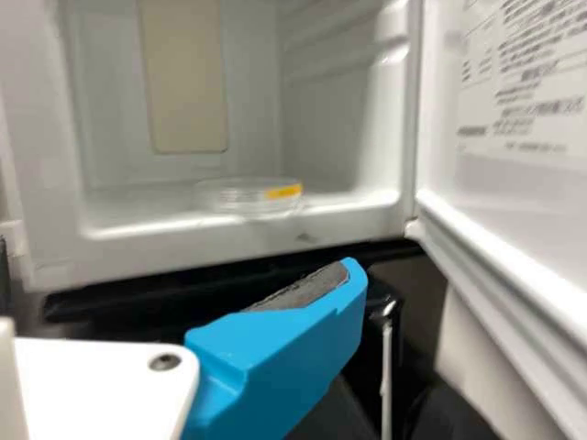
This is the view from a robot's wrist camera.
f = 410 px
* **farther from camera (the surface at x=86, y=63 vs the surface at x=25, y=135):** The surface at x=86, y=63.
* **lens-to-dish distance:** 32 centimeters.
